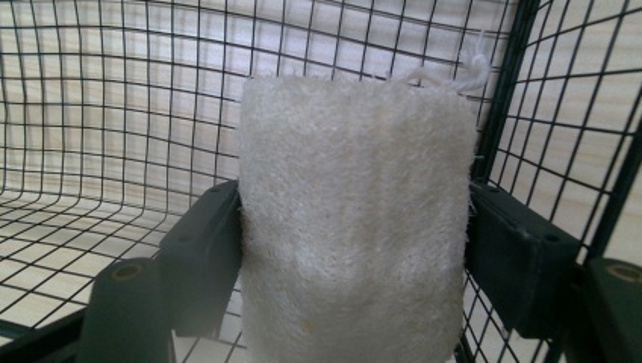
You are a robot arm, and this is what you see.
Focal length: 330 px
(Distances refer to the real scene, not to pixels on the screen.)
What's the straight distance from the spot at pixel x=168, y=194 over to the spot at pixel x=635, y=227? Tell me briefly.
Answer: Around 220 millimetres.
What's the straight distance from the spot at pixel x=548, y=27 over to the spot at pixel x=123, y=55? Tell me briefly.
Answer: Around 191 millimetres.
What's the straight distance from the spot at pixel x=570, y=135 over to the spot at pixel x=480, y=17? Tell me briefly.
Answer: Around 62 millimetres.
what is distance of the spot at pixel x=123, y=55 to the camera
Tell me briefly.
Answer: 162 millimetres from the camera.
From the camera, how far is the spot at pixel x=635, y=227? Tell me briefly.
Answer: Depth: 141 millimetres.
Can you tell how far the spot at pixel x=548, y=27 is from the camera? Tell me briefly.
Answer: 129 millimetres.
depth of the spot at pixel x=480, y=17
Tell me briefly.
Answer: Around 131 millimetres.
